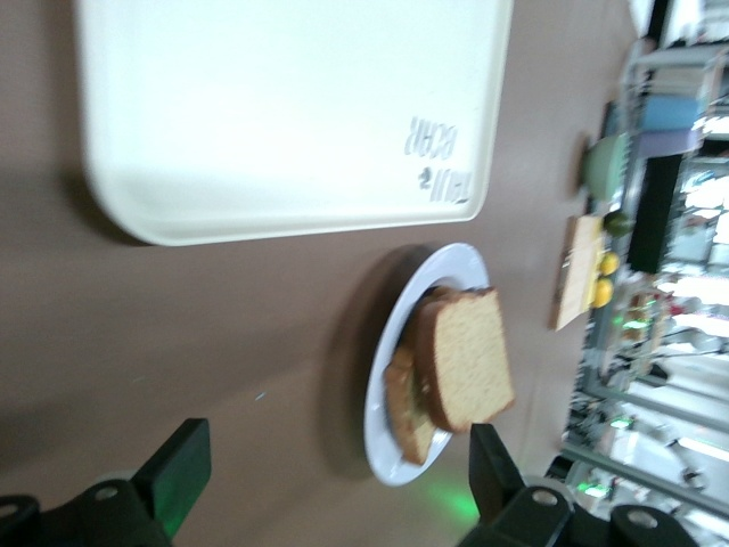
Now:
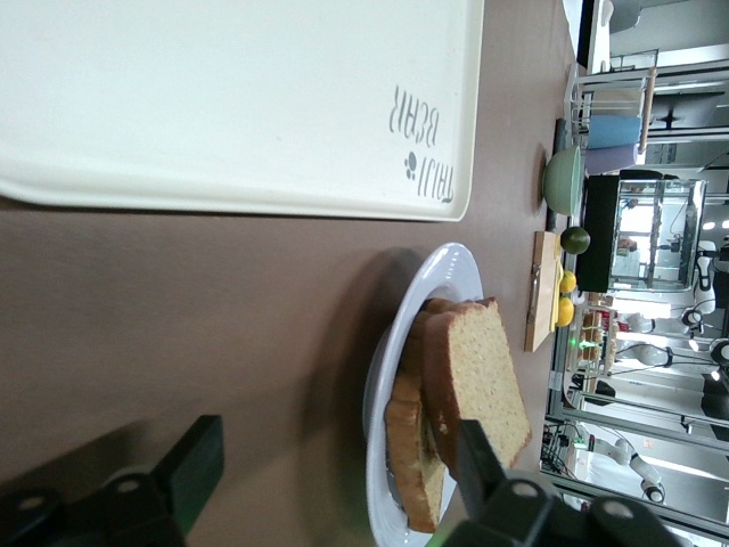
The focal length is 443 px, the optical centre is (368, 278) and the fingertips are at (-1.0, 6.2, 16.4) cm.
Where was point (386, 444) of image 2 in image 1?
[384, 397]
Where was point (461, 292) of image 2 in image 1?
[466, 281]
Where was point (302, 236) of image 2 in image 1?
[327, 244]
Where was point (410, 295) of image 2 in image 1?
[409, 287]
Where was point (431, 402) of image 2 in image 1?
[419, 369]
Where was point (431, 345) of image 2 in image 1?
[423, 326]
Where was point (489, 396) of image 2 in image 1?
[470, 368]
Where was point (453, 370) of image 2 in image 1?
[437, 347]
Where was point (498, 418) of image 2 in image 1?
[477, 386]
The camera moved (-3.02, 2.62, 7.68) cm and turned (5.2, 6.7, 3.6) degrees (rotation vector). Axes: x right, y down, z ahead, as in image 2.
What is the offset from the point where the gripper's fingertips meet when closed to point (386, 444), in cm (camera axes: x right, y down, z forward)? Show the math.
Match in image 1: (384, 397)
Lens distortion: small
Without the rotation = (384, 397) rotated by (-5.2, -6.7, -3.6) degrees = (341, 442)
Shift in x = 341 - 386 = -45 px
Pixels from centre = 341 - 368 = -27 px
Depth = (focal length * move right - pixels from centre * move ahead) / shift = (443 * (-3.02) - (-27) * 7.68) / (-45) = (-1337.86 - (-207.36)) / (-45) = -1130.5 / (-45) = 25.1 cm
Right of the camera = (x - centre x) * depth / focal length = (386 - 368) * 25.1 / 443 = 1.0 cm
Down from the camera = (y - centre y) * depth / focal length = (444 - 278) * 25.1 / 443 = 9.4 cm
Offset = (right, down, depth) - fingertips = (1.0, 9.4, 25.1) - (-1.0, 6.2, 16.4) = (2.0, 3.2, 8.7) cm
Would the fingertips close on that exact spot? no
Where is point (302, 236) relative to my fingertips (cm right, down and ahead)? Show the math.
Match in image 1: (327, 244)
Lens distortion: small
Without the rotation = (327, 244) rotated by (-5.2, -6.7, -3.6) degrees = (273, 288)
Shift in y = 288 - 236 = 52 px
Pixels from centre = 288 - 278 = 10 px
Depth = (focal length * move down - pixels from centre * move ahead) / shift = (443 * 2.62 - 10 * 7.68) / 52 = (1160.66 - 76.8) / 52 = 1083.86 / 52 = 20.8 cm
Right of the camera = (x - centre x) * depth / focal length = (302 - 368) * 20.8 / 443 = -3.1 cm
Down from the camera = (y - centre y) * depth / focal length = (236 - 278) * 20.8 / 443 = -2.0 cm
Offset = (right, down, depth) - fingertips = (-3.1, -2.0, 20.8) - (-1.0, 6.2, 16.4) = (-2.1, -8.2, 4.4) cm
Would the fingertips close on that exact spot? no
